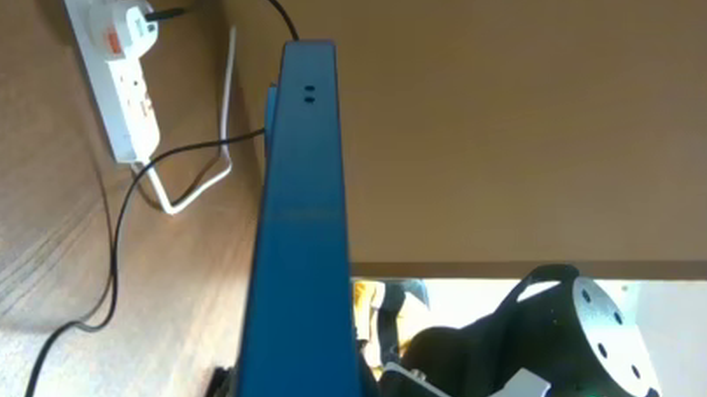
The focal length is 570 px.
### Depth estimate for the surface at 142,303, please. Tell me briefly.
Roughly 567mm.

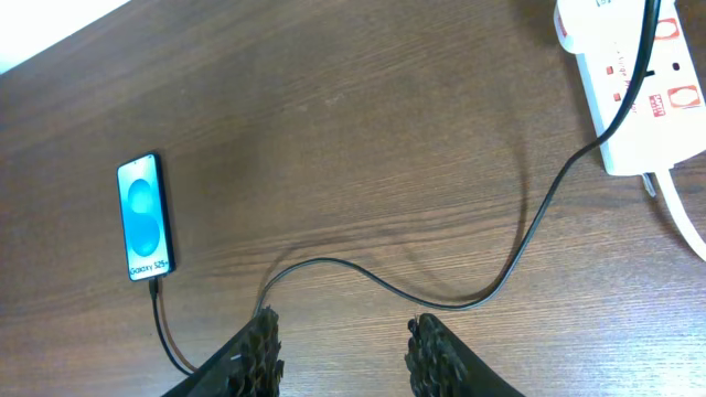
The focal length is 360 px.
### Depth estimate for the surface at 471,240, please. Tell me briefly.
Roughly 328mm.

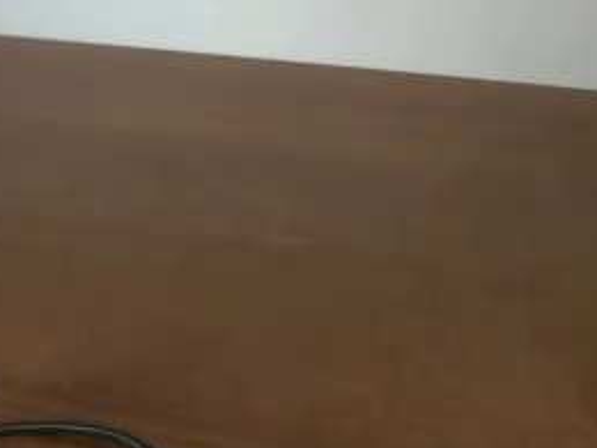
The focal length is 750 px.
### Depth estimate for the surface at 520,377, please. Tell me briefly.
Roughly 337mm.

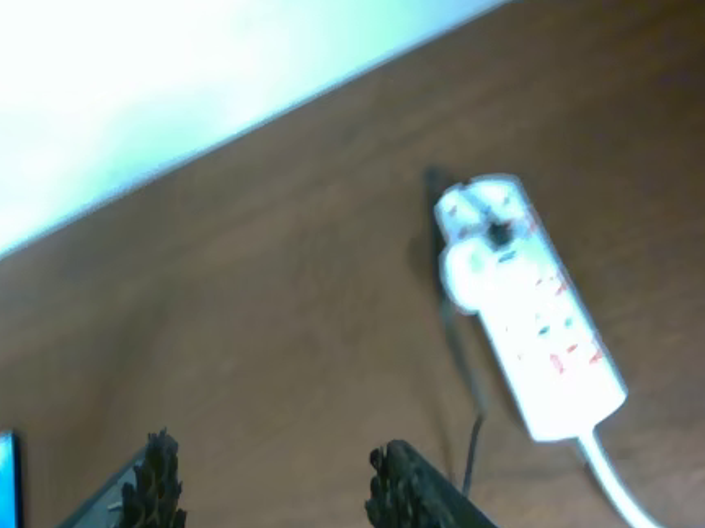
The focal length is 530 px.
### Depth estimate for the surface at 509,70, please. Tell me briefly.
Roughly 528mm.

